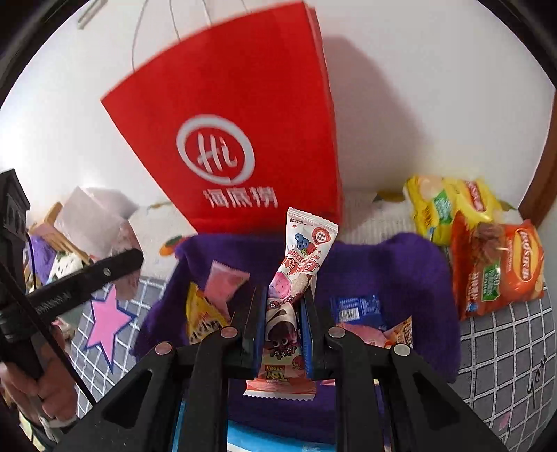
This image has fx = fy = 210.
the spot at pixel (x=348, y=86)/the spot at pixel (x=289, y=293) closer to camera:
the spot at pixel (x=289, y=293)
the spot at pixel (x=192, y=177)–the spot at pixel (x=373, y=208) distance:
26 cm
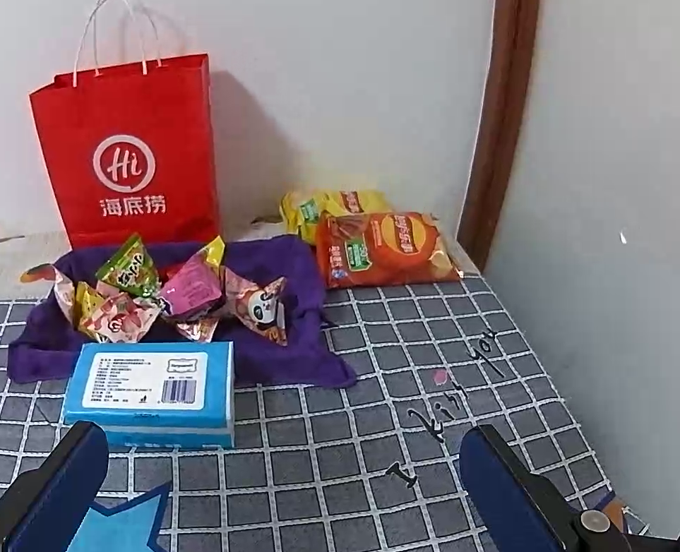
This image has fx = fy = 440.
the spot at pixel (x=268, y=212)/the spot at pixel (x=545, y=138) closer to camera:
the spot at pixel (x=545, y=138)
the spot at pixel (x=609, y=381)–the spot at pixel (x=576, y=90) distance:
41 cm
